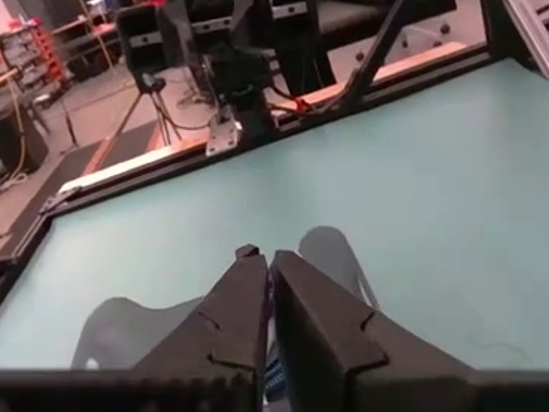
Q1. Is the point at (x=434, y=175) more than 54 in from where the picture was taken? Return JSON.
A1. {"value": false}

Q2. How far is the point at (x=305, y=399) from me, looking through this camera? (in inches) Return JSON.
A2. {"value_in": 3.2}

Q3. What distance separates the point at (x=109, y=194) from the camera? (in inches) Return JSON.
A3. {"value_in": 31.2}

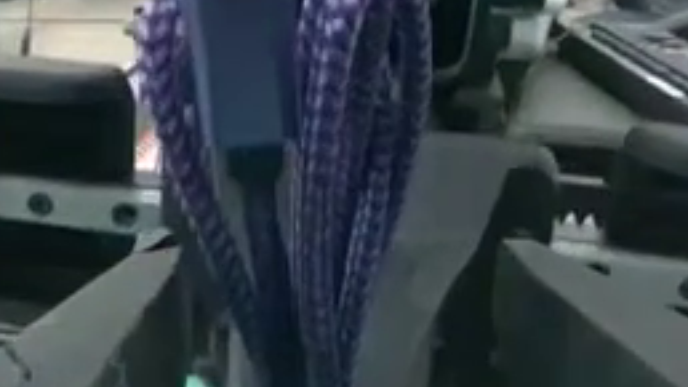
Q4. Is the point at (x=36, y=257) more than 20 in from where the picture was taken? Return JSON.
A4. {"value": false}

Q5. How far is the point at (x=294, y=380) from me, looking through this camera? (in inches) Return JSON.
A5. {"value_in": 4.2}

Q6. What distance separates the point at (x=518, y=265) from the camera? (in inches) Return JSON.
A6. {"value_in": 4.0}

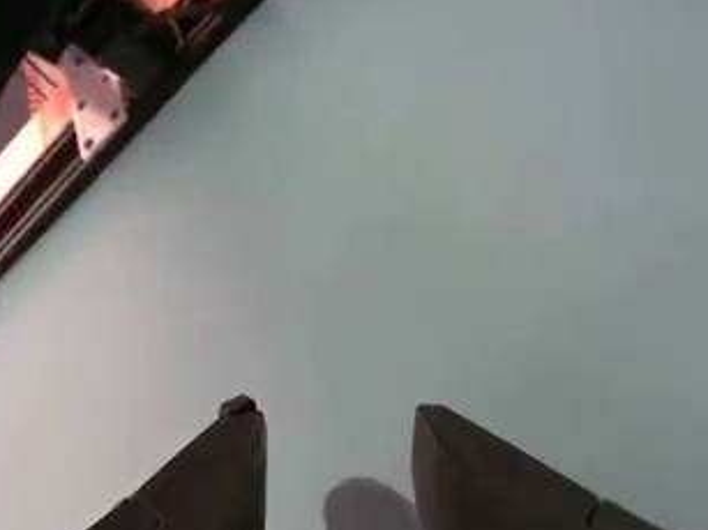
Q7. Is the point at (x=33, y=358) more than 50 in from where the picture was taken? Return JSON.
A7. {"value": false}

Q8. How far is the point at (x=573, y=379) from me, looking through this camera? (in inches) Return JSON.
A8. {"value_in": 11.6}

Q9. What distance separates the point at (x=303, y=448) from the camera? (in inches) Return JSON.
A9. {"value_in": 13.9}

